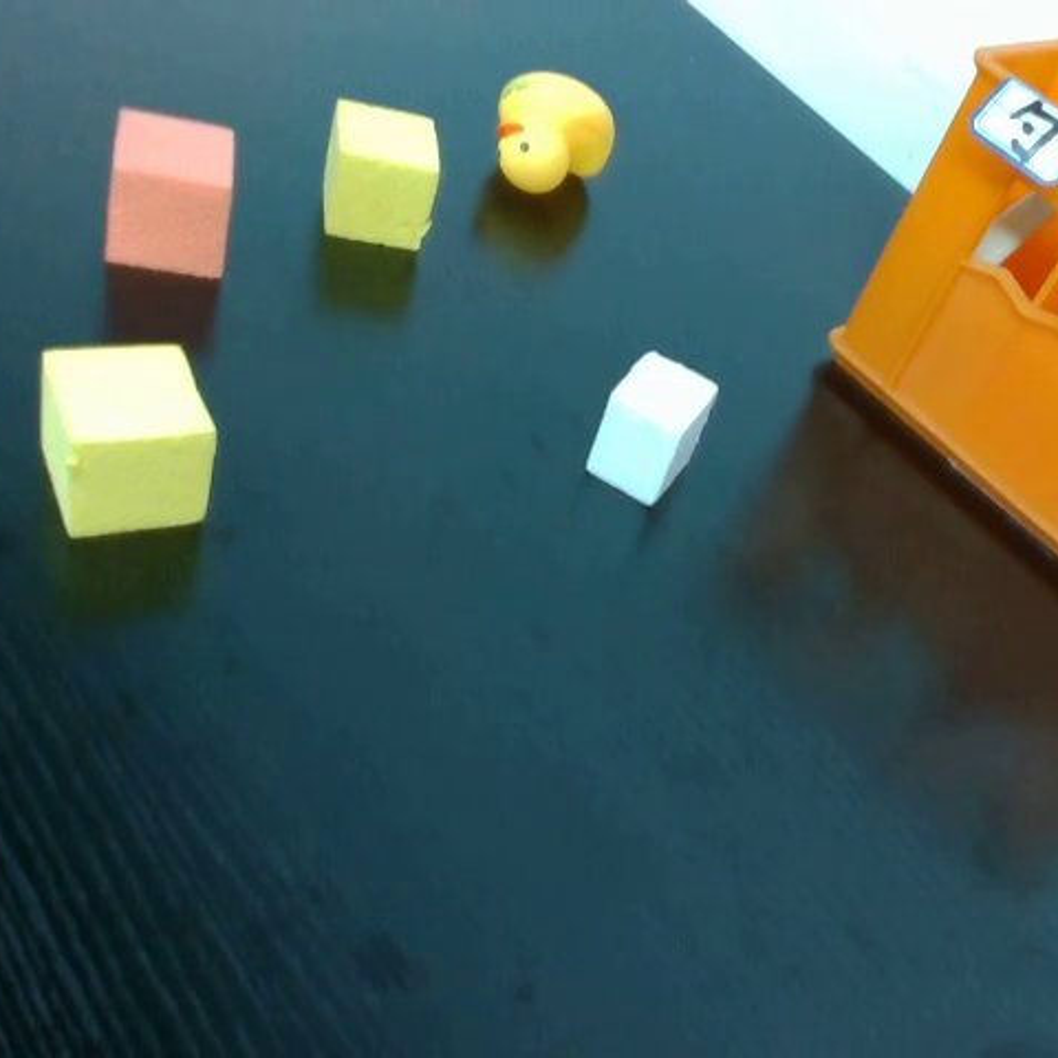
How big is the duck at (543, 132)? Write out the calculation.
Physical size ≈ 5.0 cm
Edge pixels: (499, 132), (613, 132)
Apparent size = 613 − 499 = 114 px
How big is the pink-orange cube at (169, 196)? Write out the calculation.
Physical size ≈ 4.8 cm
Edge pixels: (161, 270), (179, 119)
Apparent size = √((179 − 161)² + (270 − 119)²) = 152 px
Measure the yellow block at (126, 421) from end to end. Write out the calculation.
Physical size ≈ 5.0 cm
Edge pixels: (122, 347), (134, 529)
Apparent size = √((134 − 122)² + (529 − 347)²) = 182 px
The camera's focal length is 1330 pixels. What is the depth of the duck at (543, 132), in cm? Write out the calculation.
Depth = focal length × physical size ÷ apparent size = 1330 × 5.0 ÷ 114 = 58.3 cm
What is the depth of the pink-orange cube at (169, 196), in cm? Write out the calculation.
Depth = focal length × physical size ÷ apparent size = 1330 × 4.8 ÷ 152 = 42.0 cm
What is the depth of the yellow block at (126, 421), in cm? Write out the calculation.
Depth = focal length × physical size ÷ apparent size = 1330 × 5.0 ÷ 182 = 36.5 cm
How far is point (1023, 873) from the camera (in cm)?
40.3
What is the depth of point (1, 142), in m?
0.454
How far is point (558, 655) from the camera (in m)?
0.394
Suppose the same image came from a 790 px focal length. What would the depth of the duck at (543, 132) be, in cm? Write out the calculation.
Depth = focal length × physical size ÷ apparent size = 790 × 5.0 ÷ 114 = 34.6 cm
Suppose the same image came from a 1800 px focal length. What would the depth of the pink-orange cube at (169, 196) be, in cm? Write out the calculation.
Depth = focal length × physical size ÷ apparent size = 1800 × 4.8 ÷ 152 = 56.8 cm
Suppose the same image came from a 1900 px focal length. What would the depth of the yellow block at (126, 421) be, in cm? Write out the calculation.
Depth = focal length × physical size ÷ apparent size = 1900 × 5.0 ÷ 182 = 52.2 cm
